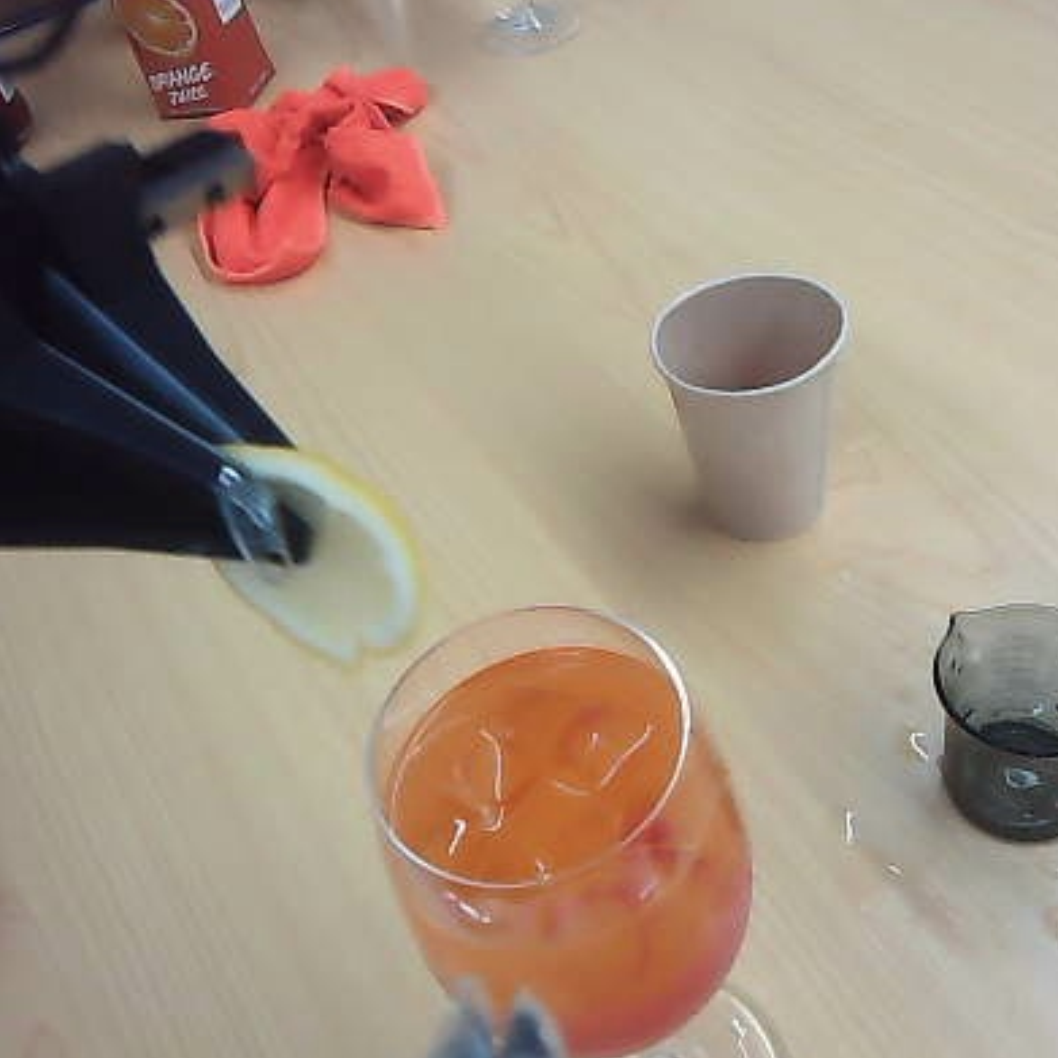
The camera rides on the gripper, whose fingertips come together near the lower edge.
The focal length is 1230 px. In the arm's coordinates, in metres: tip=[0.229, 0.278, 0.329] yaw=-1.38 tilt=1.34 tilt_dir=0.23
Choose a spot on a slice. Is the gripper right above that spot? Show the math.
Slice: at (336, 564)
Where the gripper would land: below the picture
Error right in the picture ≈ -0.052 m
Error up in the picture ≈ 0.112 m
Picture right, in the arm's axes = (cos(yaw), sin(yaw)) = (cos(-1.38), sin(-1.38)) = (0.190, -0.982)
Picture up, in the arm's axes = (-sin(yaw), cos(yaw)) = (0.982, 0.190)
Move = error right × picture right + error up × picture up = -0.052 × (0.190, -0.982) + 0.112 × (0.982, 0.190) = (0.100, 0.072) m
Target = tip + move = (0.229, 0.278) + (0.100, 0.072) = (0.329, 0.350) m
Length of the move = √(0.100² + 0.072²) = 0.123 m
Lined up (within 0.02 m)? 0.123 ≥ 0.02, so no
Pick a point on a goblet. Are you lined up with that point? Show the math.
Goblet: at (550, 777)
Where the gripper would land: below the picture
Error right in the picture ≈ -0.023 m
Error up in the picture ≈ 0.102 m
Picture right, in the arm's axes = (cos(yaw), sin(yaw)) = (cos(-1.38), sin(-1.38)) = (0.190, -0.982)
Picture up, in the arm's axes = (-sin(yaw), cos(yaw)) = (0.982, 0.190)
Move = error right × picture right + error up × picture up = -0.023 × (0.190, -0.982) + 0.102 × (0.982, 0.190) = (0.096, 0.042) m
Target = tip + move = (0.229, 0.278) + (0.096, 0.042) = (0.325, 0.320) m
Length of the move = √(0.096² + 0.042²) = 0.105 m
Lined up (within 0.02 m)? 0.105 ≥ 0.02, so no
